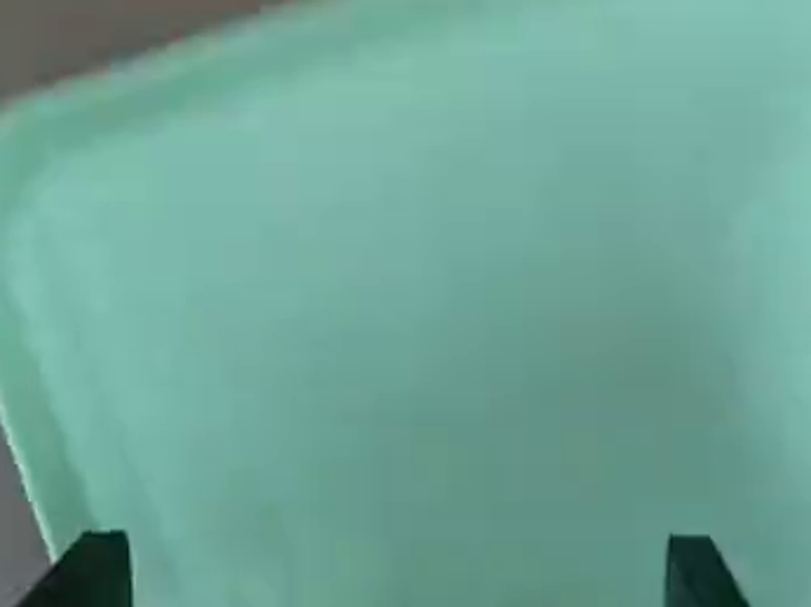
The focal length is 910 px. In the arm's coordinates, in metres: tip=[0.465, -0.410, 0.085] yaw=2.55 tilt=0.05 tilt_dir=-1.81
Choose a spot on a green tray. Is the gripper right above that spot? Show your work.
Green tray: at (706, 202)
Going straight down, the gripper lands at: (431, 419)
Gap right in the image ≈ 0.071 m
Gap up in the image ≈ 0.057 m
Image right, in the arm's axes = (cos(yaw), sin(yaw)) = (cos(2.55), sin(2.55)) = (-0.830, 0.558)
Image up, in the arm's axes = (-sin(yaw), cos(yaw)) = (-0.558, -0.830)
Move = gap right × image right + gap up × image up = 0.071 × (-0.830, 0.558) + 0.057 × (-0.558, -0.830) = (-0.091, -0.008) m
Goal = tip + move = (0.465, -0.410) + (-0.091, -0.008) = (0.374, -0.418) m
Length of the move = √((-0.091)² + (-0.008)²) = 0.091 m
Lined up (within 0.02 m)? 0.091 ≥ 0.02, so no
